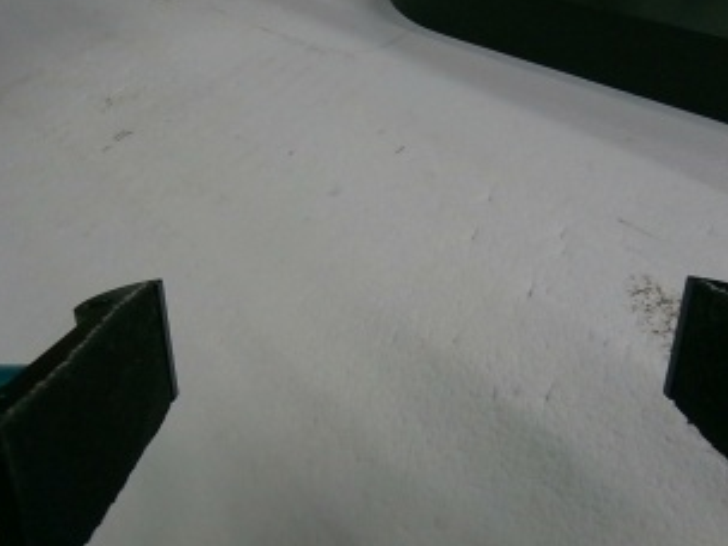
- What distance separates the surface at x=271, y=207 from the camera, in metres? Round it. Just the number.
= 0.19
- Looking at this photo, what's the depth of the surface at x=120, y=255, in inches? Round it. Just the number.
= 7
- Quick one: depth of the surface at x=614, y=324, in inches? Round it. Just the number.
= 6
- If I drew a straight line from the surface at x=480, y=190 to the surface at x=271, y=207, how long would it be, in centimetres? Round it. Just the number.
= 8
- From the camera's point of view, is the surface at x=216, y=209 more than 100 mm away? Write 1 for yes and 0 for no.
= 1
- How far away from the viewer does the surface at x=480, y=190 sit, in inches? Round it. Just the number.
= 7
